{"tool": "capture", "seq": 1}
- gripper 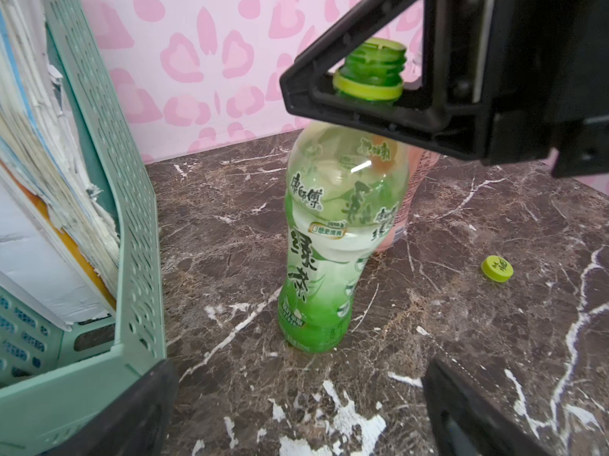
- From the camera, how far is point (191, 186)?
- 38.2 centimeters.
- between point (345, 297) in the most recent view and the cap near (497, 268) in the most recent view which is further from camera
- The cap near (497, 268) in the most recent view.
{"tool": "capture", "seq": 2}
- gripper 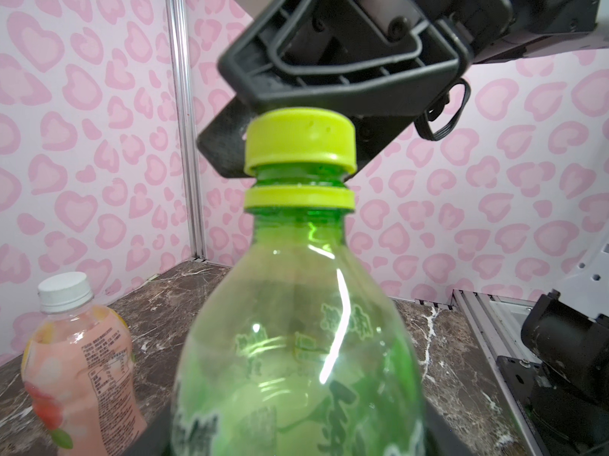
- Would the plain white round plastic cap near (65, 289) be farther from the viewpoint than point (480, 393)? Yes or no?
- No.
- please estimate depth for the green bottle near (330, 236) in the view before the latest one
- 14.4 centimeters.
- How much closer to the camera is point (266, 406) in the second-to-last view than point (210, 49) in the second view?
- 45.5 centimeters.
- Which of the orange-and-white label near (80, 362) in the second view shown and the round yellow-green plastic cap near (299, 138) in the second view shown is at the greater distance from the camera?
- The orange-and-white label.
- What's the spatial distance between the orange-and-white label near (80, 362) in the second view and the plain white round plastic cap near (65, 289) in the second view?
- 5.3 centimeters.
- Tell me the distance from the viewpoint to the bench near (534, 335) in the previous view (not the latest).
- 26.9 centimeters.
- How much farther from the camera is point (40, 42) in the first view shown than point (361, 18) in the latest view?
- 4.0 centimeters.
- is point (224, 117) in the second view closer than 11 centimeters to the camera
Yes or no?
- Yes.
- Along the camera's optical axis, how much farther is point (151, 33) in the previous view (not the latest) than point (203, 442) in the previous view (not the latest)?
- 16.3 centimeters.
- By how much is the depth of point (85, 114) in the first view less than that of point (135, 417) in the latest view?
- 7.3 centimeters.
